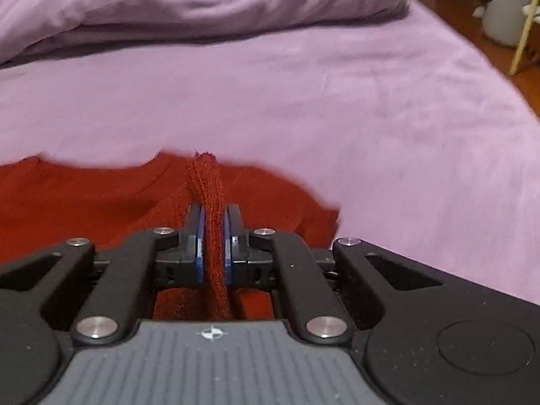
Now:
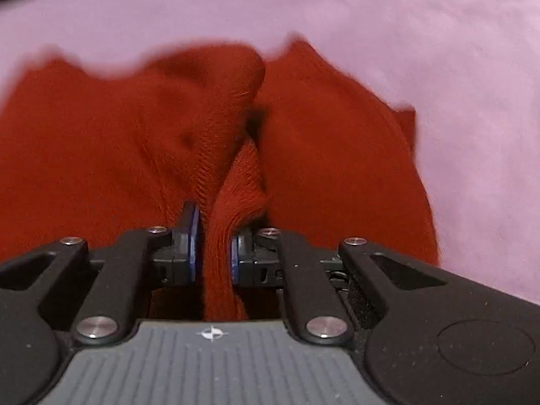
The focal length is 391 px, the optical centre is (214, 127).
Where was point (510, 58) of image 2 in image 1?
[436, 180]
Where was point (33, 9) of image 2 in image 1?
[79, 72]
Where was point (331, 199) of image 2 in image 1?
hidden
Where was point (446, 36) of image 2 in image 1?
[390, 157]
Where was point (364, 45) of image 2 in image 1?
[324, 158]
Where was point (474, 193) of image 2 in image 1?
hidden
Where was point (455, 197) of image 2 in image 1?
hidden
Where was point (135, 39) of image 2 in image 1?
[159, 124]
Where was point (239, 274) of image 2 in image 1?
on the gripper
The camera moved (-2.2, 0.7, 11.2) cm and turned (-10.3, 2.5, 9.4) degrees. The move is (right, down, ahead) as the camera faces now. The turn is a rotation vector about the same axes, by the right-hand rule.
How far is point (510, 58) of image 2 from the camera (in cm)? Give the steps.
In image 1: (436, 180)
Lens distortion: too large to triangulate
Estimated depth ~ 22.8 cm
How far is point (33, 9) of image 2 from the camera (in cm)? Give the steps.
In image 1: (79, 72)
Lens distortion: too large to triangulate
Estimated depth ~ 55.1 cm
